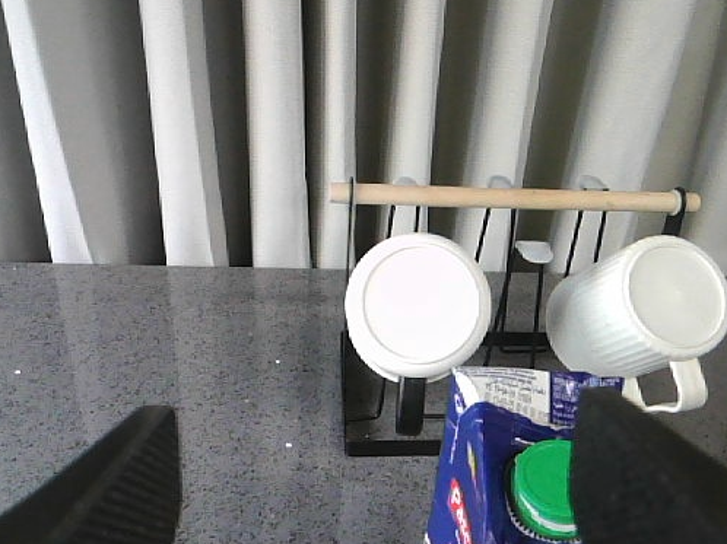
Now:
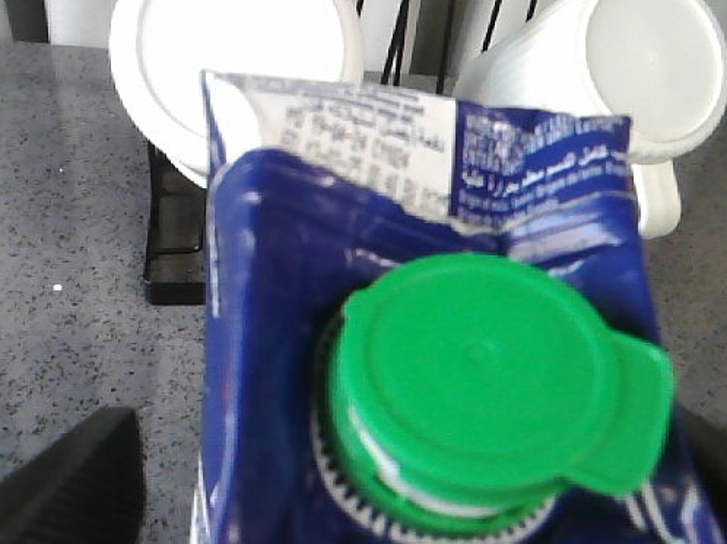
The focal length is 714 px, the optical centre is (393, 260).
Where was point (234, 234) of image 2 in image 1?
[475, 433]
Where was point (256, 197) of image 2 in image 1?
[481, 420]
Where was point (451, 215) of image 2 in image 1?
[550, 421]
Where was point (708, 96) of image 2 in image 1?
[717, 315]
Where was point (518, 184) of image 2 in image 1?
[577, 406]
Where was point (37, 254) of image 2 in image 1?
[272, 422]
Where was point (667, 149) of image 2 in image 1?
[691, 352]
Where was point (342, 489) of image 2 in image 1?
[518, 522]
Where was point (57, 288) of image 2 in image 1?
[288, 445]
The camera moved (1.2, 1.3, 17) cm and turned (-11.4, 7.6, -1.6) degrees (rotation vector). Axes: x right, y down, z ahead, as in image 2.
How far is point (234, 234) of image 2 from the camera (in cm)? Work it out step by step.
Match in image 1: (475, 433)
Lens distortion: small
Without the rotation = (475, 433) rotated by (11.4, -7.6, 1.6) degrees = (376, 288)
Shift in x = 376 − 234 = 142 px
Pixels from centre = 376 − 393 = -17 px
Depth = (focal length × move right − pixels from centre × move ahead) ÷ shift = (714 × 1.2 − (-17) × 17) ÷ 142 = (856.8 − (-289)) ÷ 142 = 1145.8 ÷ 142 = 8.1 cm
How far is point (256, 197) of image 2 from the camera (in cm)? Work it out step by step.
Match in image 1: (481, 420)
Lens distortion: small
Without the rotation = (481, 420) rotated by (11.4, -7.6, 1.6) degrees = (382, 276)
Shift in x = 382 − 256 = 126 px
Pixels from centre = 382 − 393 = -11 px
Depth = (focal length × move right − pixels from centre × move ahead) ÷ shift = (714 × 1.2 − (-11) × 17) ÷ 126 = (856.8 − (-187)) ÷ 126 = 1043.8 ÷ 126 = 8.3 cm
